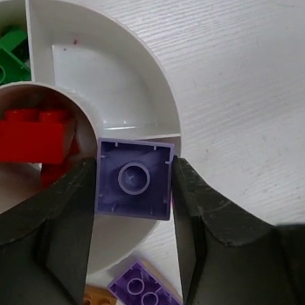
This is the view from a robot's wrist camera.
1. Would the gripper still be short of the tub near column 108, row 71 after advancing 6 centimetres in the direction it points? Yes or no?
Yes.
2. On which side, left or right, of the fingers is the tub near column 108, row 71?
Left.
